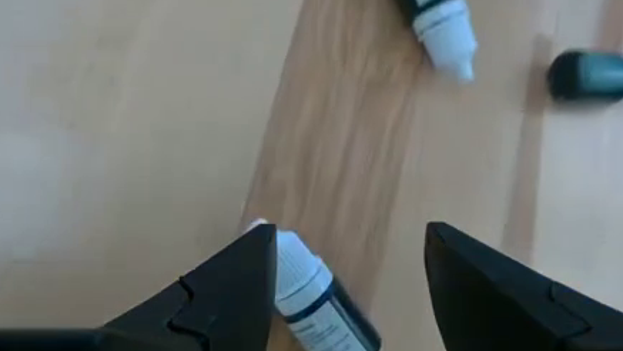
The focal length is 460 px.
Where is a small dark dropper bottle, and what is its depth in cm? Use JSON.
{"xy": [318, 311], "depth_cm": 12.1}
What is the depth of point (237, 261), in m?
0.08
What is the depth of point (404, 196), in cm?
15.2
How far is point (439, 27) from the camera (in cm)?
14.6
